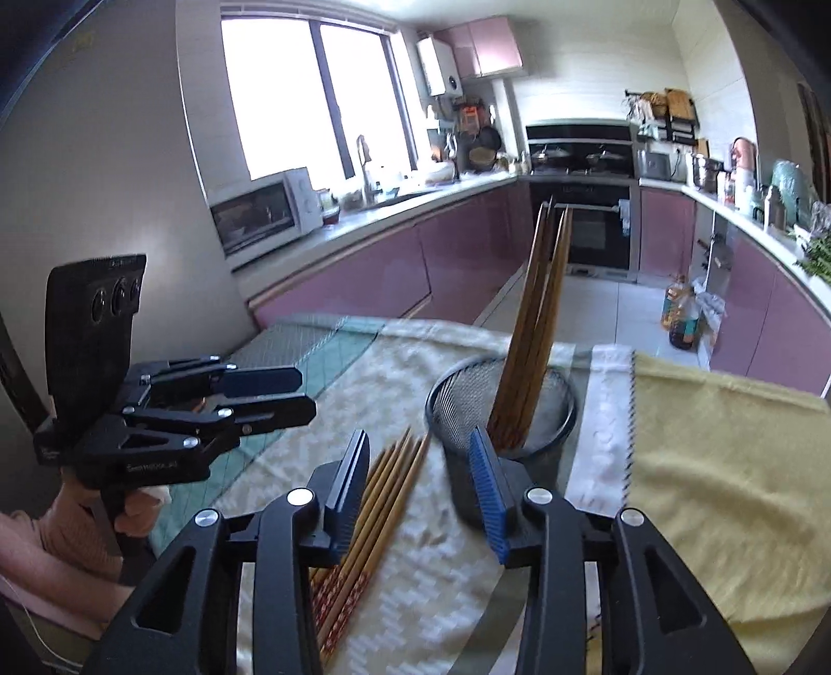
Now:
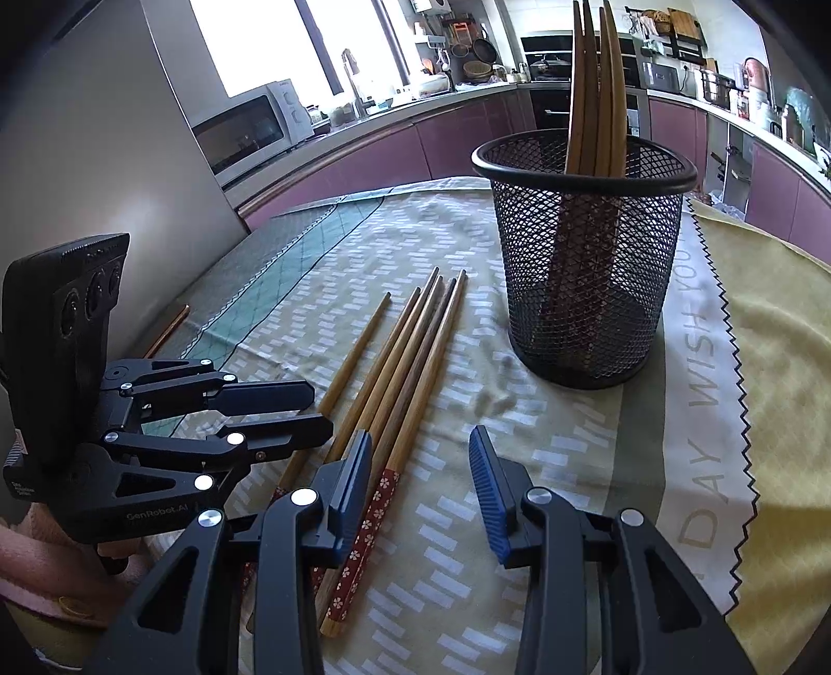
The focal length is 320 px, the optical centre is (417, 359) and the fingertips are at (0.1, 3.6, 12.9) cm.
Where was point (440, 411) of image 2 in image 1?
[398, 538]
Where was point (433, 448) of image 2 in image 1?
[393, 560]
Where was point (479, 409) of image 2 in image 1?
[423, 540]
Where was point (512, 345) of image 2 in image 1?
[451, 497]
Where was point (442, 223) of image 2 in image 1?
[420, 376]
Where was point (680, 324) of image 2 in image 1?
[581, 486]
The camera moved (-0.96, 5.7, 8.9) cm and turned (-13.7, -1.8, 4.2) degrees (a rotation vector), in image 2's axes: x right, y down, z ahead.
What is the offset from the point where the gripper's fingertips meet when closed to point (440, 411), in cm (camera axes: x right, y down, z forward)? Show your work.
Same point in image 1: (398, 538)
Lens distortion: too large to triangulate
Depth by eye ≈ 14.9 cm
Right of the camera = (x - centre x) · depth / focal length = (440 - 417) · 14.9 / 320 = 1.1 cm
Down from the camera = (y - centre y) · depth / focal length = (411 - 359) · 14.9 / 320 = 2.4 cm
From the fingertips = (right, down, depth) - fingertips = (1.1, 2.4, 14.9) - (0.1, 3.6, 12.9) = (1.0, -1.2, 2.0) cm
Between the fingers? no
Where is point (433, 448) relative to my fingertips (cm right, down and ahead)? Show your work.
Same point in image 1: (393, 560)
Lens distortion: too large to triangulate
Depth by eye ≈ 13.8 cm
Right of the camera ≈ 0.7 cm
Down from the camera ≈ 4.0 cm
From the fingertips = (right, down, depth) - fingertips = (0.7, 4.0, 13.8) - (0.1, 3.6, 12.9) = (0.6, 0.4, 0.9) cm
Between the fingers? maybe
